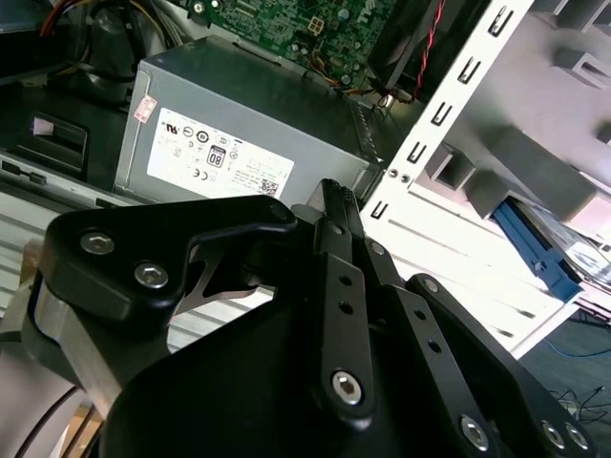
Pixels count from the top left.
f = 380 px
The range from the camera to the power supply at 239,124 is 8.0 in.
From the viewpoint of this photo, the spot at pixel 455,252 is 17.2 in away.
The depth of the spot at pixel 114,185 is 8.9 in.
Between the power supply at 239,124 and the spot at pixel 601,302, the distance is 10.8 in.
